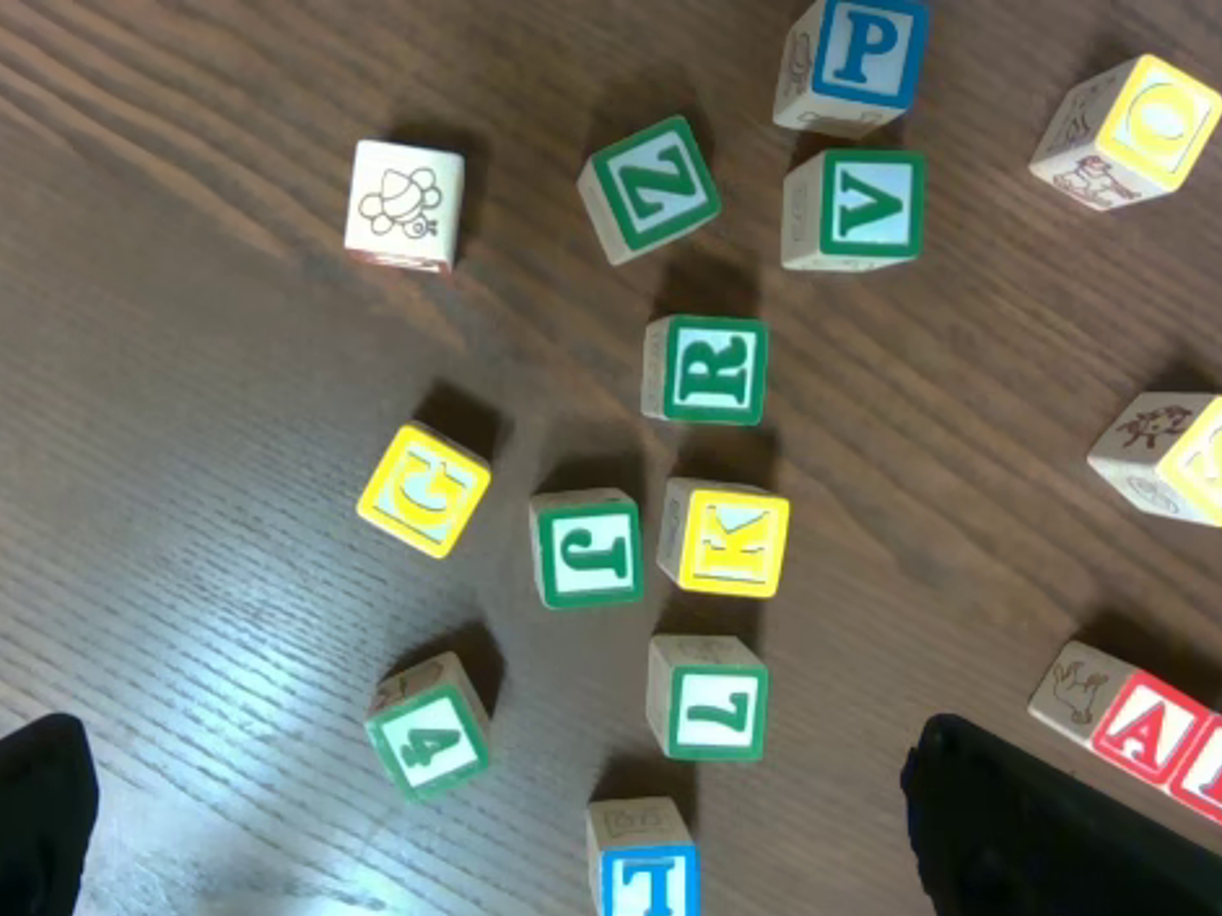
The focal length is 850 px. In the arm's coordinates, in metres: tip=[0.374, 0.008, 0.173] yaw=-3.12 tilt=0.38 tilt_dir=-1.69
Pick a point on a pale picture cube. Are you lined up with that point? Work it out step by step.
Pale picture cube: at (403, 180)
Going straight down, the gripper lands at: (461, 542)
Gap right in the picture ≈ -0.018 m
Gap up in the picture ≈ 0.103 m
Picture right, in the arm's axes = (cos(yaw), sin(yaw)) = (cos(-3.12), sin(-3.12)) = (-1.000, -0.022)
Picture up, in the arm's axes = (-sin(yaw), cos(yaw)) = (0.022, -1.000)
Move = gap right · picture right + gap up · picture up = -0.018 · (-1.000, -0.022) + 0.103 · (0.022, -1.000) = (0.020, -0.103) m
New position = tip + move = (0.374, 0.008) + (0.020, -0.103) = (0.394, -0.095) m
Distance to move = √(0.020² + (-0.103)²) = 0.105 m
Lined up (within 0.02 m)? 0.105 ≥ 0.02, so no
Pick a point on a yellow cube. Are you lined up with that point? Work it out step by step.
Yellow cube: at (426, 489)
Going straight down, the gripper lands at: (461, 542)
Gap right in the picture ≈ -0.011 m
Gap up in the picture ≈ 0.016 m
Picture right, in the arm's axes = (cos(yaw), sin(yaw)) = (cos(-3.12), sin(-3.12)) = (-1.000, -0.022)
Picture up, in the arm's axes = (-sin(yaw), cos(yaw)) = (0.022, -1.000)
Move = gap right · picture right + gap up · picture up = -0.011 · (-1.000, -0.022) + 0.016 · (0.022, -1.000) = (0.011, -0.016) m
New position = tip + move = (0.374, 0.008) + (0.011, -0.016) = (0.385, -0.008) m
Distance to move = √(0.011² + (-0.016)²) = 0.019 m
Lined up (within 0.02 m)? 0.019 < 0.02, so yes
